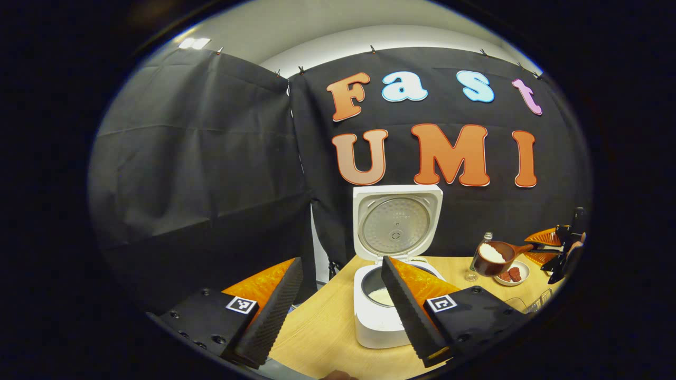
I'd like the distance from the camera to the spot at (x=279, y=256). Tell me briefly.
About 87.2 cm.

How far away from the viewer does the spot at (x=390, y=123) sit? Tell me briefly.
Depth: 75.7 cm.

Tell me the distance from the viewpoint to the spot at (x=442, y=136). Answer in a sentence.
That's 61.1 cm.

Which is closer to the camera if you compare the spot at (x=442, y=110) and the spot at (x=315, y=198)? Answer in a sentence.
It's the spot at (x=442, y=110).

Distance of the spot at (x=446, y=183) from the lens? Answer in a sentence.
The spot at (x=446, y=183) sits about 65.1 cm away.

